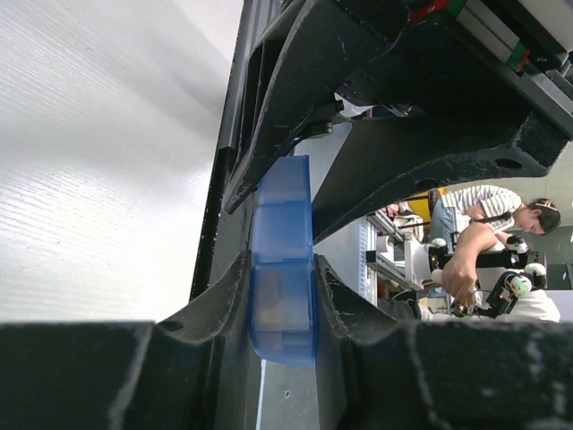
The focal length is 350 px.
- Has the point at (128, 180) got more than 0.2 m of space between it and the camera? Return JSON.
- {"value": true}
- How far away does the point at (402, 74) sit from the point where this was shot? In m, please. Return JSON.
- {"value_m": 0.119}
- Less than 0.05 m from the camera: is that where the point at (425, 15) is? Return JSON.
- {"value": false}
- I need to know which of the point at (313, 299) and the point at (362, 144) is farther from the camera. Return JSON.
- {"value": "point at (362, 144)"}
- At what distance from the camera does the point at (122, 224) appear? In m, please. Return JSON.
- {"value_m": 0.331}
- Straight-line distance, the point at (313, 299) to the point at (128, 180)? In m, please. Return JSON.
- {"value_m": 0.286}
- From where this photo was taken, how far away is the point at (525, 117)? In m, please. Return JSON.
- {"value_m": 0.104}
- Between the point at (525, 117) and the point at (402, 74), how far is it? In m, please. Return JSON.
- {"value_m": 0.040}
